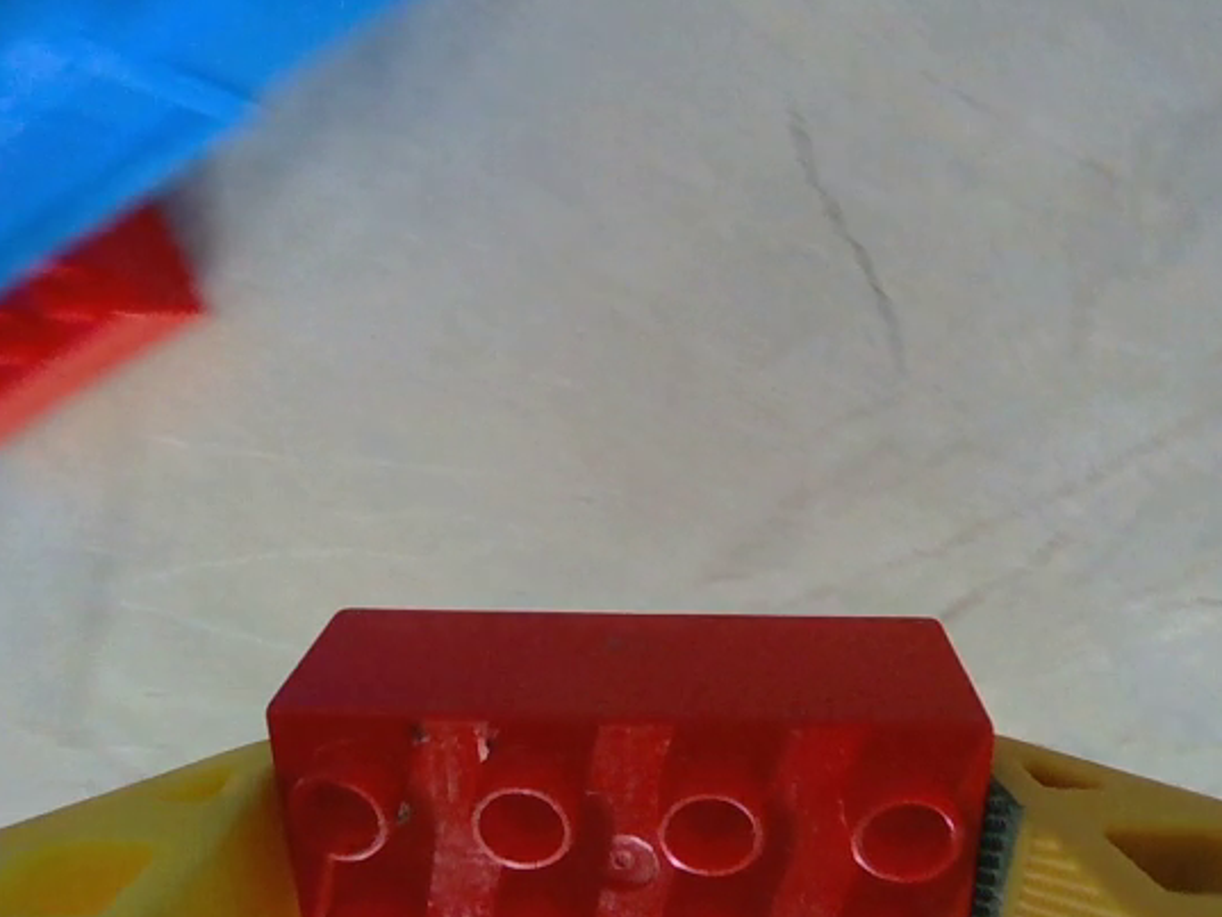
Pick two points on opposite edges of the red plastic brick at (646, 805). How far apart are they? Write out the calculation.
Physical size ≈ 6.0 cm
Edge pixels: (284, 800), (980, 811)
Apparent size = √((980 - 284)² + (811 - 800)²) = 696 px
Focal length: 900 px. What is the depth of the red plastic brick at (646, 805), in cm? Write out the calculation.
Depth = focal length · physical size / apparent size = 900 · 6.0 / 696 = 7.8 cm
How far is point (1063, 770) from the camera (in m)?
0.08
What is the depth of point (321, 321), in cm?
16.3
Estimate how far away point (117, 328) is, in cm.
15.0
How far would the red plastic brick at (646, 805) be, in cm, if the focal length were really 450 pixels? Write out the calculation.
Depth = focal length · physical size / apparent size = 450 · 6.0 / 696 = 3.9 cm
